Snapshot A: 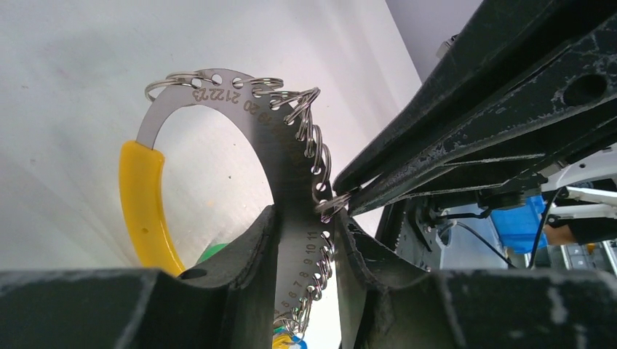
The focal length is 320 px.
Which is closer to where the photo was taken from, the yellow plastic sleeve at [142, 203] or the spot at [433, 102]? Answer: The spot at [433, 102] is closest.
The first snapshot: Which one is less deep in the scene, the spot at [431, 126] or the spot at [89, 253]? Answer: The nearer one is the spot at [431, 126].
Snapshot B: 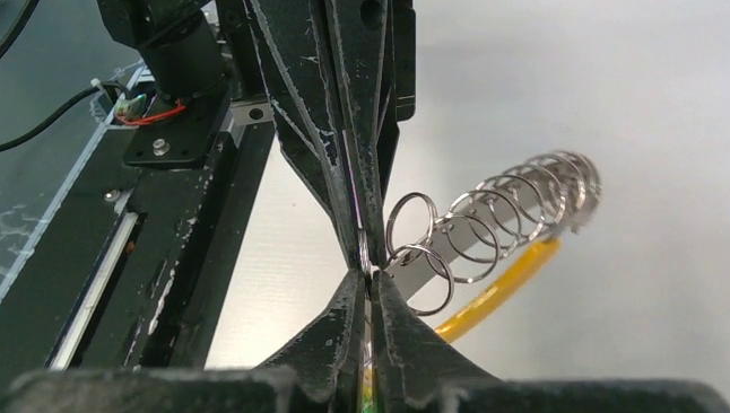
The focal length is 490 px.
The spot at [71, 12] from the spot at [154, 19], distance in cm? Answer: Straight line: 32.1 centimetres.
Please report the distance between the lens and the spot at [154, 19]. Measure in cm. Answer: 35.7 centimetres from the camera.
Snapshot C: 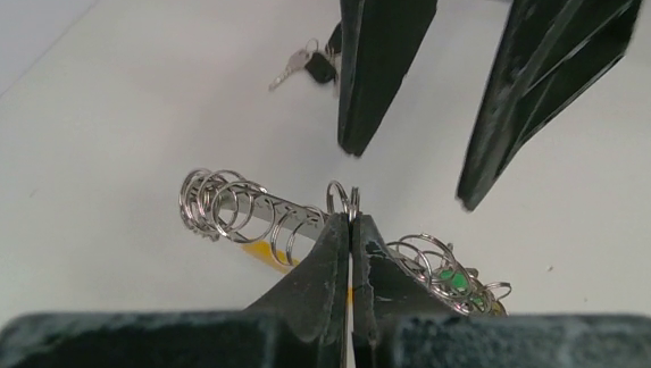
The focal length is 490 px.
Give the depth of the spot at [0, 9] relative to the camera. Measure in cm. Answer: The camera is 56.9 centimetres from the spot at [0, 9].
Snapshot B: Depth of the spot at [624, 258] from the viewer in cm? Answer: 29.1 centimetres.
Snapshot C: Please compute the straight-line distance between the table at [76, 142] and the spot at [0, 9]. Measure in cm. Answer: About 20.1 centimetres, straight-line.
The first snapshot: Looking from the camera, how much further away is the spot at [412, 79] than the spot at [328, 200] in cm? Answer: It's 46.1 centimetres farther away.
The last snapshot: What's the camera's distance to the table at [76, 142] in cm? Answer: It's 51.3 centimetres away.
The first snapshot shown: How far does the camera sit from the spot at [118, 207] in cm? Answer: Somewhere near 15.1 centimetres.
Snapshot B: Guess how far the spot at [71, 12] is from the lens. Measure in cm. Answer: 59.1 centimetres.
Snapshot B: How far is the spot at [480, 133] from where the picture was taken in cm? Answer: Close to 37.5 centimetres.
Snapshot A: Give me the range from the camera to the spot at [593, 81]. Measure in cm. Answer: Somewhere near 8.4 centimetres.
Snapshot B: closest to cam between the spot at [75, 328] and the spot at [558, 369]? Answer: Should be the spot at [558, 369].
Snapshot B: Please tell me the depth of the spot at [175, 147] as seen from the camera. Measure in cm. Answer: 39.9 centimetres.
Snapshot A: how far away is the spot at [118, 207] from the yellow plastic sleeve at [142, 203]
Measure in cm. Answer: Around 2.2 centimetres, point to point.
